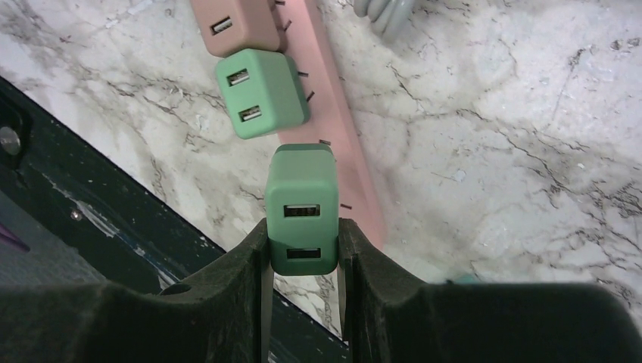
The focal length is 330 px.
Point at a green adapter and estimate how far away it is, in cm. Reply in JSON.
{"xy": [257, 73], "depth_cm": 15.3}
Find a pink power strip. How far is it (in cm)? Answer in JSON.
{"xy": [328, 128], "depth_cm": 19.6}
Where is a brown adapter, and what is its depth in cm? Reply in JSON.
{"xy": [239, 23], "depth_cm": 15.0}
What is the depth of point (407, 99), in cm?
20.3
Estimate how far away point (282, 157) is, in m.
0.130
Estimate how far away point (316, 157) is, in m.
0.130
